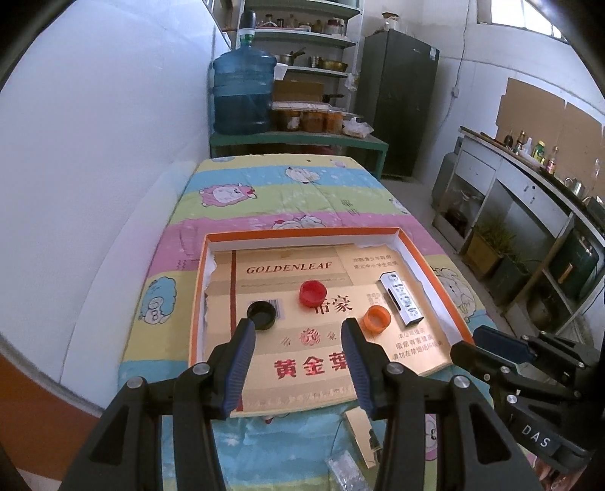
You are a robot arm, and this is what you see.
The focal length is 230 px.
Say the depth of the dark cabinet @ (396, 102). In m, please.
The depth of the dark cabinet @ (396, 102) is 1.516 metres.
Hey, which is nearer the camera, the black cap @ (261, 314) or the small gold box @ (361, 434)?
Measured from the camera, the closer of the black cap @ (261, 314) and the small gold box @ (361, 434) is the small gold box.
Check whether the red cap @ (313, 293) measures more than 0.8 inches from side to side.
Yes
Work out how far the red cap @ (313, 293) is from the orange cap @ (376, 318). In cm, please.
The estimated distance from the orange cap @ (376, 318) to the red cap @ (313, 293) is 7.9 centimetres.
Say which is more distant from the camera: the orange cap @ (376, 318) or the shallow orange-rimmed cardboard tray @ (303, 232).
For the orange cap @ (376, 318) versus the shallow orange-rimmed cardboard tray @ (303, 232), the deeper object is the shallow orange-rimmed cardboard tray.
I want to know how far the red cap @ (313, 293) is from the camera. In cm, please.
The red cap @ (313, 293) lies at roughly 26.5 centimetres from the camera.
